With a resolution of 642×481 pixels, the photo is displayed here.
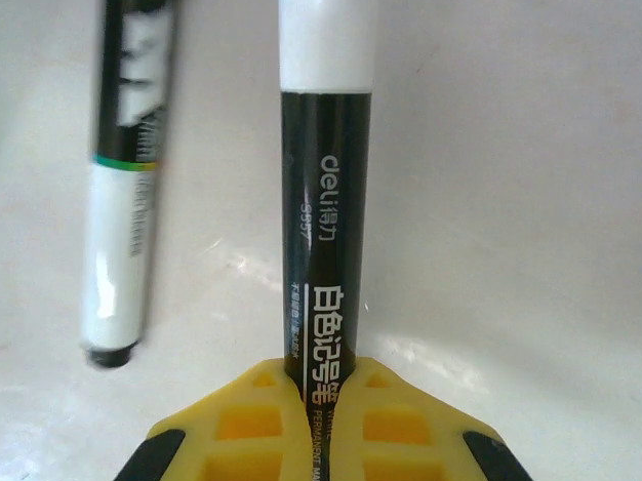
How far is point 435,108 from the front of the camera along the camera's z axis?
3.57 inches

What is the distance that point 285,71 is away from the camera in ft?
0.204

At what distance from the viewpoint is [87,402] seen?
148mm

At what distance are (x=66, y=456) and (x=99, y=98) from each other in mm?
147

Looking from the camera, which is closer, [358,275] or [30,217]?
[358,275]

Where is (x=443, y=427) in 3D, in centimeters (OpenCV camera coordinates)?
(1.9, 3.0, 6.4)

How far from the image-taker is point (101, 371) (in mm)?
142

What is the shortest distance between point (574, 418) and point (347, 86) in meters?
0.100

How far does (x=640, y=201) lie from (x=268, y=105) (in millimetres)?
86

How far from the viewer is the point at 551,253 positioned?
0.092m

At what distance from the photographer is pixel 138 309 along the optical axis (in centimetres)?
12.0

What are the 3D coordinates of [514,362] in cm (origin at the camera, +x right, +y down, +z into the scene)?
(4.9, 3.1, 10.2)

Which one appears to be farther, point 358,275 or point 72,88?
point 72,88

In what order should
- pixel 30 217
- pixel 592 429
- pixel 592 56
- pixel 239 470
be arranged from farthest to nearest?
pixel 30 217
pixel 592 429
pixel 592 56
pixel 239 470

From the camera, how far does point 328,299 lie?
0.073 meters

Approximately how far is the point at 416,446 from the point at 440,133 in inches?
2.56

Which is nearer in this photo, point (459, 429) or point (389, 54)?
point (459, 429)

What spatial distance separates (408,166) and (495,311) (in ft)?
0.137

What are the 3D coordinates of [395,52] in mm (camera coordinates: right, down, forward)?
(17, -42, 90)

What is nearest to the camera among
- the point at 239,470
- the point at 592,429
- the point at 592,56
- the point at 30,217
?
the point at 239,470

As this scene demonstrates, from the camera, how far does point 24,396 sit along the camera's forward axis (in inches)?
6.18

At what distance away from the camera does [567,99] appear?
0.084m

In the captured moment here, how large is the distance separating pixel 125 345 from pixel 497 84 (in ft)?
0.400
